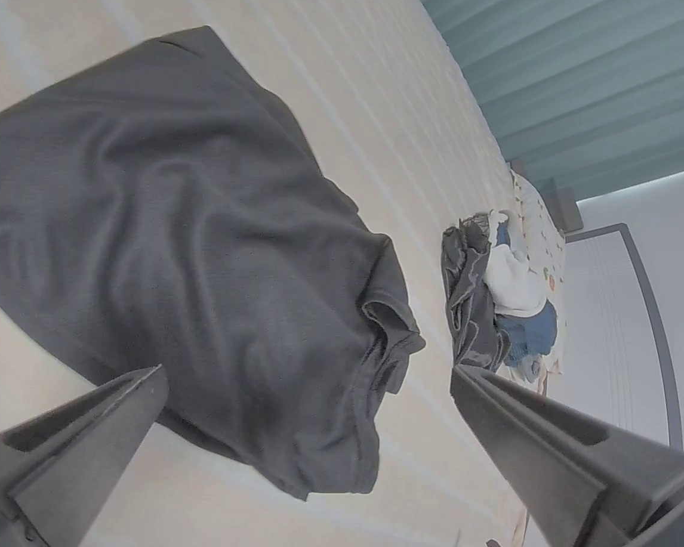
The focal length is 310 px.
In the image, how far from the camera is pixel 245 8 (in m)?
0.22

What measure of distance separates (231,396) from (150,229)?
0.327ft

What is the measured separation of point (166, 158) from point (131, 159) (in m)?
0.02

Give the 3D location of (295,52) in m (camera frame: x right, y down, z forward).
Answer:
(-0.044, -0.227, 0.266)

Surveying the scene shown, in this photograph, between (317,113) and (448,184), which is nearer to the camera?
(317,113)

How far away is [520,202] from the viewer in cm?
111.0

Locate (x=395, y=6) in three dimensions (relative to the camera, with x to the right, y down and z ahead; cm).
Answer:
(15.1, -64.0, 58.3)

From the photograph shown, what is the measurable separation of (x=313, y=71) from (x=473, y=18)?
1.36 metres

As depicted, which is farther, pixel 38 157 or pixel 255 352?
pixel 255 352

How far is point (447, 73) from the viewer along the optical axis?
79.6 centimetres

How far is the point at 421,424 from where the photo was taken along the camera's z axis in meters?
0.35

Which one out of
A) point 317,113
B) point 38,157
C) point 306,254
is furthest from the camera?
point 317,113

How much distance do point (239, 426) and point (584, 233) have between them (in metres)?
1.67

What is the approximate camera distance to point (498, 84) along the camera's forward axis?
1249 millimetres

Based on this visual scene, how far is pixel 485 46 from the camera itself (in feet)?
3.75

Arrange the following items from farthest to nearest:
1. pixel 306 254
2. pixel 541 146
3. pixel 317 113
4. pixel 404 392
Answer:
1. pixel 541 146
2. pixel 404 392
3. pixel 317 113
4. pixel 306 254

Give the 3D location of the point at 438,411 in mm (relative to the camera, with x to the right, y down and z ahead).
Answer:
(126, 179, 386)

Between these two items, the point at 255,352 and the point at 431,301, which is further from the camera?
the point at 431,301

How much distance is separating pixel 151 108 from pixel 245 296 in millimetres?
114

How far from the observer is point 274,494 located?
191mm

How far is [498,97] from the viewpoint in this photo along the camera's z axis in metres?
1.30

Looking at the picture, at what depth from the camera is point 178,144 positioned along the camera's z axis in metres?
0.14

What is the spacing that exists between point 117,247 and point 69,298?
1.27 inches
